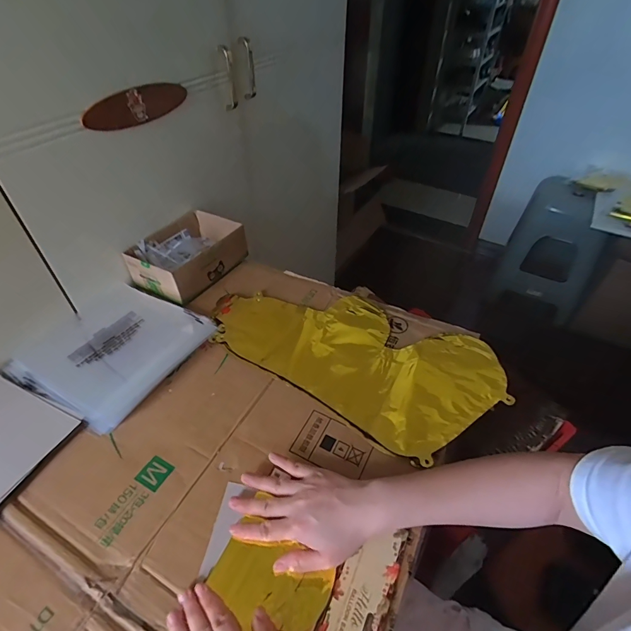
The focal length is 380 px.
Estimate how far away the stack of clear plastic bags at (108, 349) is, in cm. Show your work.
Opposite edges: (3, 373), (215, 326)
Real size: about 32.7 cm
Apparent size = sqrt((215 - 3)^2 + (373 - 326)^2) = 217 px
Depth = focal length * real size / apparent size = 380 * 32.7 / 217 = 57.3 cm
